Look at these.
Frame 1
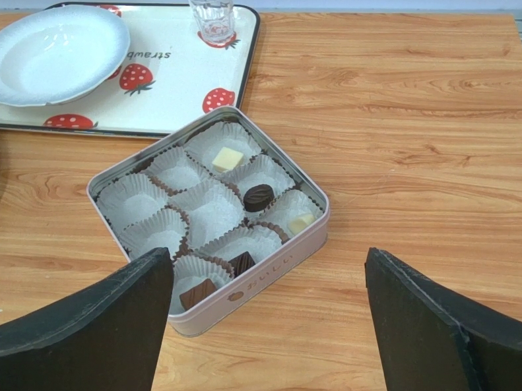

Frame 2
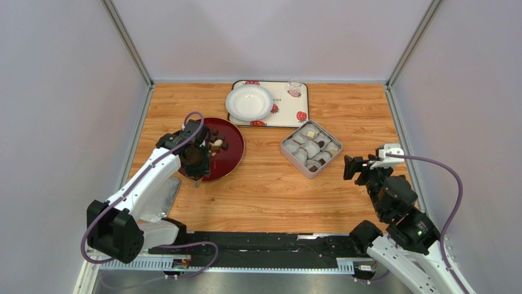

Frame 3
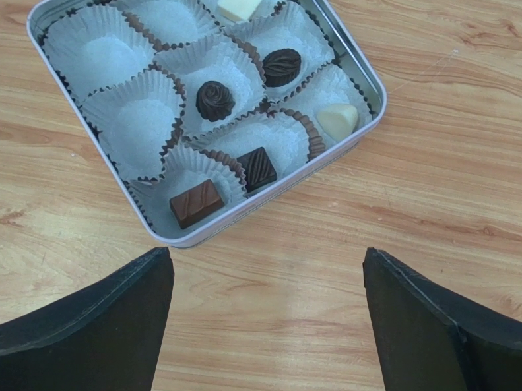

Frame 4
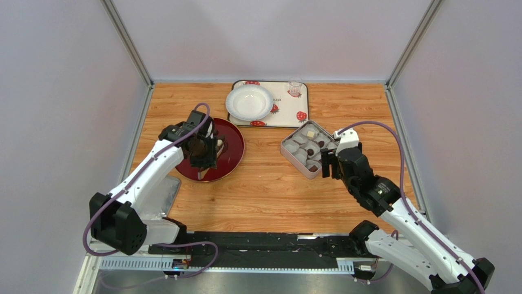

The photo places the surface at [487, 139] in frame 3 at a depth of 14 inches.
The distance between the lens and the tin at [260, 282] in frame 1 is 15 inches.
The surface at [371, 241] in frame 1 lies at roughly 17 inches from the camera.
